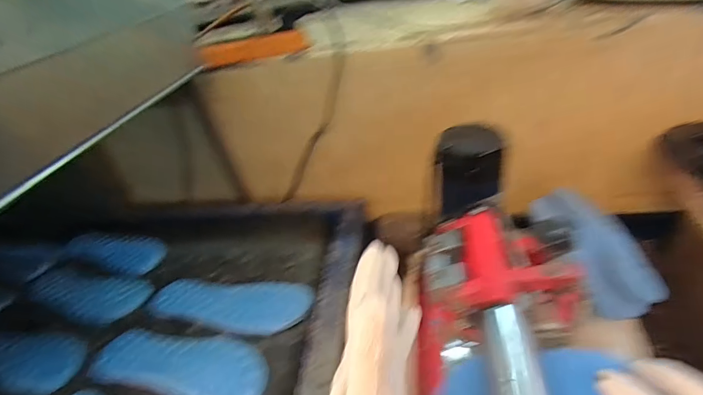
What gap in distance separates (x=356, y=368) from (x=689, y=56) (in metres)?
0.62

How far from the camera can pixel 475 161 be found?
0.50 metres

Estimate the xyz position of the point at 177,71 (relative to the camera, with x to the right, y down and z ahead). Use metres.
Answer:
(-0.322, -0.234, 0.691)

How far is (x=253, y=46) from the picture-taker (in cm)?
60.5

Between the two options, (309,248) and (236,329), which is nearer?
(236,329)

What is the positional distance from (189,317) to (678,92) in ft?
2.56

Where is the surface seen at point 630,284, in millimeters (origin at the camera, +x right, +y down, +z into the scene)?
(364, 113, 485)

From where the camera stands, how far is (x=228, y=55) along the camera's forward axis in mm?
592

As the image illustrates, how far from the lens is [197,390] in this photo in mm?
454

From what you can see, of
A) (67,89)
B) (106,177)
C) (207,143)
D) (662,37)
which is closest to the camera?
(67,89)

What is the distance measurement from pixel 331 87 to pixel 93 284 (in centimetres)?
52.5

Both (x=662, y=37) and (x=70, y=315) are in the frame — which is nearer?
(x=662, y=37)

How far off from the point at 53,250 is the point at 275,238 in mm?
542

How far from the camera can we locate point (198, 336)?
0.52m

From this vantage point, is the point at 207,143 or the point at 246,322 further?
the point at 207,143

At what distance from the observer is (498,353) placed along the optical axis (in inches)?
11.52

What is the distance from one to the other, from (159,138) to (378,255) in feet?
1.98

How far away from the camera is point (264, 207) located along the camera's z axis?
0.73 meters

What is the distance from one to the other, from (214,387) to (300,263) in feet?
0.72

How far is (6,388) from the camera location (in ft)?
1.62

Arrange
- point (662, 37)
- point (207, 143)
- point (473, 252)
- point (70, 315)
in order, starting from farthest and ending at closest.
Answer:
point (207, 143) → point (70, 315) → point (662, 37) → point (473, 252)

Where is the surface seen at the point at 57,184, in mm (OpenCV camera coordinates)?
(-594, -27, 750)

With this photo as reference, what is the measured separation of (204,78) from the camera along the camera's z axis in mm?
618
